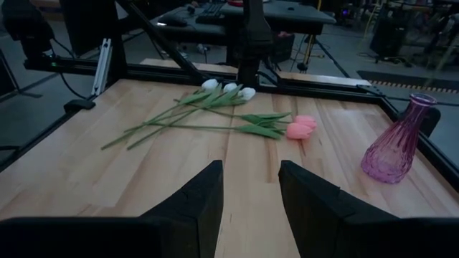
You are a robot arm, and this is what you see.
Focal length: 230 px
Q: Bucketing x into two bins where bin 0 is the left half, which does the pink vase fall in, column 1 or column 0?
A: column 1
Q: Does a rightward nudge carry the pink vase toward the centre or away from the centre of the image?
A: away from the centre
